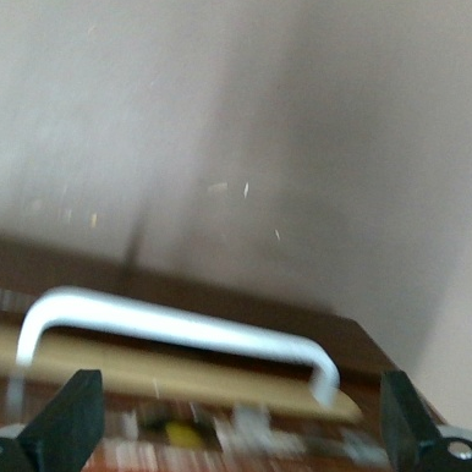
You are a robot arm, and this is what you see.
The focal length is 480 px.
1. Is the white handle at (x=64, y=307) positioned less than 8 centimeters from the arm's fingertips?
no
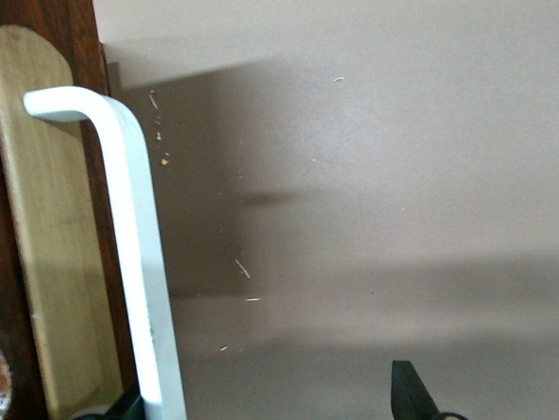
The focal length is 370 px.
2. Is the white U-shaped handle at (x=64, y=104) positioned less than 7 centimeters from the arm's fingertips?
no
